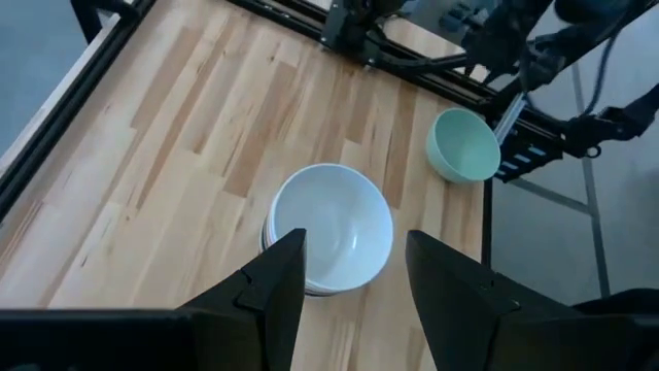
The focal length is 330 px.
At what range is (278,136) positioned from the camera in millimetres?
596

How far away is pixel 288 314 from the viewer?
0.078 metres

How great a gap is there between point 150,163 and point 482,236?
2.024 ft

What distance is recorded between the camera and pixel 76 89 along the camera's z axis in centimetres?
49.8

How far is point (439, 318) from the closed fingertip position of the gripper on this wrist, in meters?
0.034

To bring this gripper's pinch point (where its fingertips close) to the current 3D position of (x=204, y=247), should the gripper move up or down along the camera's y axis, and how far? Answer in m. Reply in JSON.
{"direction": "down", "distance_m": 0.068}

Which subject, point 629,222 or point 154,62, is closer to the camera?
point 154,62

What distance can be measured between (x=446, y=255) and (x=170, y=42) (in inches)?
25.87

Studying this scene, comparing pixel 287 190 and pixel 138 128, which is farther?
pixel 138 128

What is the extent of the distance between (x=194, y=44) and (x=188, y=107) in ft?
0.443

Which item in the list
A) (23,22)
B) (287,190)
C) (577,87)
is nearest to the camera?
(287,190)

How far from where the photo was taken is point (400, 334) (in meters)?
0.541

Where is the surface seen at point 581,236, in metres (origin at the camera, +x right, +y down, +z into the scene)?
(1.464, 0.281, 1.937)

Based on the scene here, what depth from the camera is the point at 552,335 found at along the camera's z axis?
4.8cm

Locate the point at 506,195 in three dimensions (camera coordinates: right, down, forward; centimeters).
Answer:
(97.5, 3.7, 185.6)

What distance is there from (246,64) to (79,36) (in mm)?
1314

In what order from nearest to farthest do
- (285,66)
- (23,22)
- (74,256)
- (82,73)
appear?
(74,256)
(82,73)
(285,66)
(23,22)

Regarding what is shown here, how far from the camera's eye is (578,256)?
6.145 ft

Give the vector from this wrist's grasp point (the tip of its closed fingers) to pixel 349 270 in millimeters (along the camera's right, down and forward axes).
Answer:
(12, 82, 302)

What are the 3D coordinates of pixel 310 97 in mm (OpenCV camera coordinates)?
(-42, -178, 650)

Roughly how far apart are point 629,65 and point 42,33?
4.202 meters

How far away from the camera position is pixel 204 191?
0.519 meters

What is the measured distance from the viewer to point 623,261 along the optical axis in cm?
200.8

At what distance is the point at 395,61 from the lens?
0.724 meters

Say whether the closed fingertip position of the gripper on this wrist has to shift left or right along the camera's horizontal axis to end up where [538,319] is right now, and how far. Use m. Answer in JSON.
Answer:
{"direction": "right", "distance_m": 0.025}

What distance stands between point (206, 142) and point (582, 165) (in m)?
2.549

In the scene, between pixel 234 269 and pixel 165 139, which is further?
pixel 165 139
